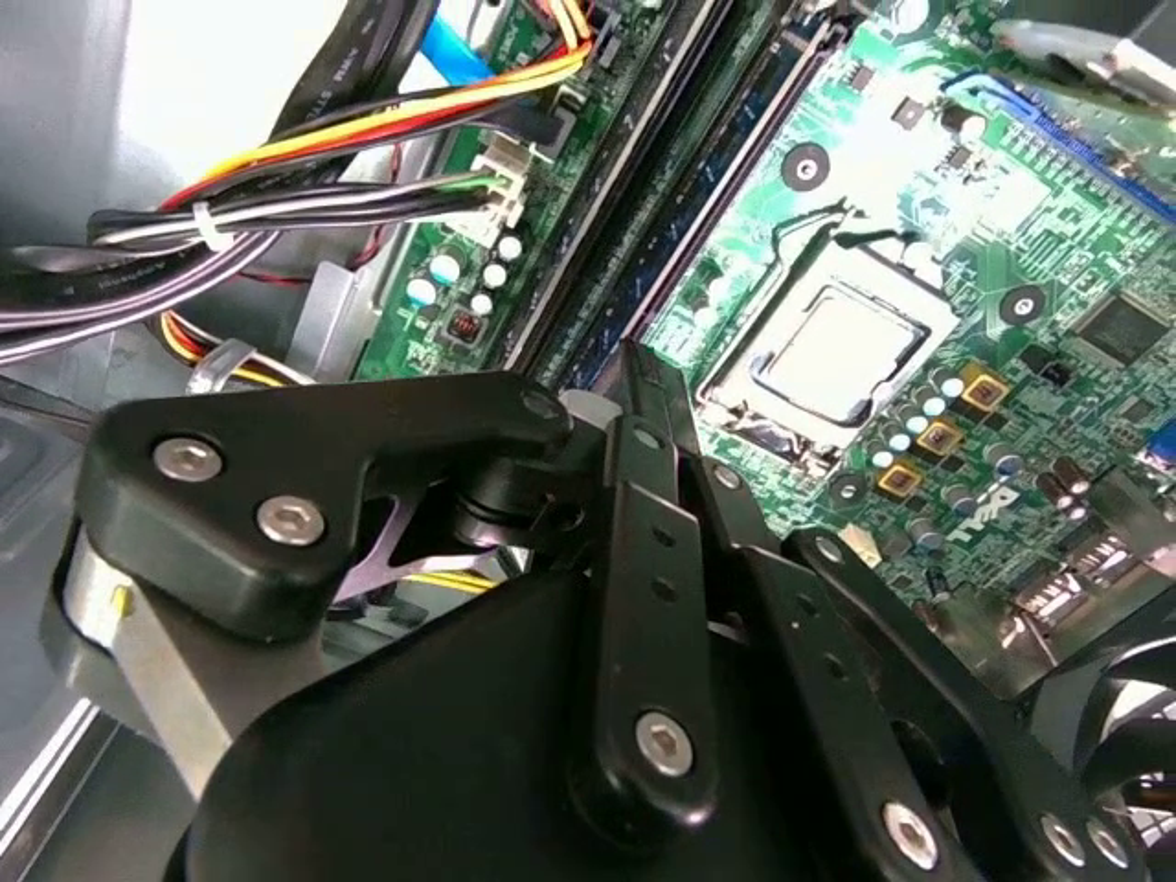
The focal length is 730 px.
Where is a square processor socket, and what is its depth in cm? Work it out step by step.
Location: (842, 329)
Opposite edges: (784, 432), (885, 259)
Apparent size = √((885 − 784)² + (432 − 259)²) = 200 px
Real size ≈ 5.7 cm
Distance = focal length × real size / apparent size = 730 × 5.7 / 200 = 20.8 cm
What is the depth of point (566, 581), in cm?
8.7
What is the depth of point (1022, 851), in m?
0.074
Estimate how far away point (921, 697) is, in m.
0.098
